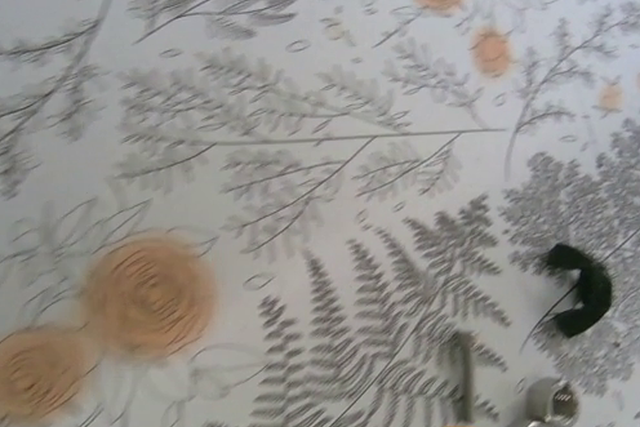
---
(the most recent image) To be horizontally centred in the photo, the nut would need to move left.
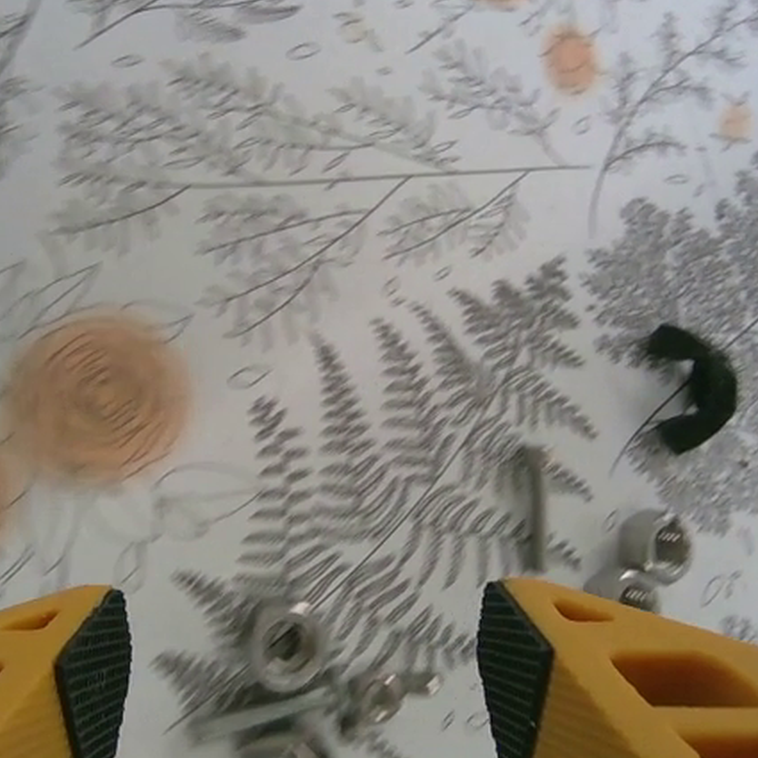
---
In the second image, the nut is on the right.
